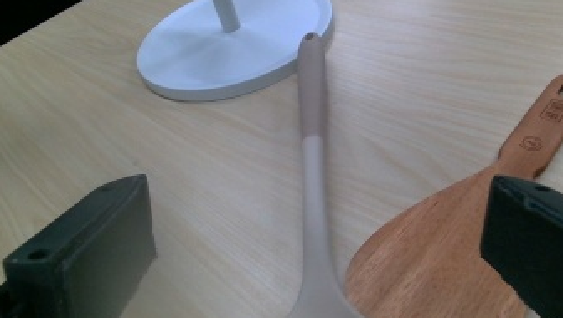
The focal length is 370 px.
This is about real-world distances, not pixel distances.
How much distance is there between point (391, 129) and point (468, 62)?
0.303 feet

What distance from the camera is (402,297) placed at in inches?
6.70

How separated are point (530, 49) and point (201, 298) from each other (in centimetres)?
29.4

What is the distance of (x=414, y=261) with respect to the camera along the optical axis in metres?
0.180

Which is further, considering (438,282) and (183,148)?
(183,148)

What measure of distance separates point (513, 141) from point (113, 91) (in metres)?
0.349

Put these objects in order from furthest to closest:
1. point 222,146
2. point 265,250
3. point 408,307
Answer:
point 222,146 > point 265,250 > point 408,307

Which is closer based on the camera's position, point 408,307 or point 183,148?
point 408,307

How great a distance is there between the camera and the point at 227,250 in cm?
21.5

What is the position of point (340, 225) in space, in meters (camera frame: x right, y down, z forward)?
(0.034, 0.038, 0.210)

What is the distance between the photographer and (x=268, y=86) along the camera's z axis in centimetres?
31.6

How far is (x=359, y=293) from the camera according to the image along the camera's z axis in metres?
0.176

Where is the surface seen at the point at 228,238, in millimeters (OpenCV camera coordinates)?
(-32, 48, 221)

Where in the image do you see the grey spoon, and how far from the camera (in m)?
(315, 241), 0.202 m

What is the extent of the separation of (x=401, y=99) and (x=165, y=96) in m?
0.208

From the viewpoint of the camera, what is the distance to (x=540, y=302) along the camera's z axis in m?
0.075

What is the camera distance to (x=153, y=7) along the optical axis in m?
0.496

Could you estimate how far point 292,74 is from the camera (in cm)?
31.9
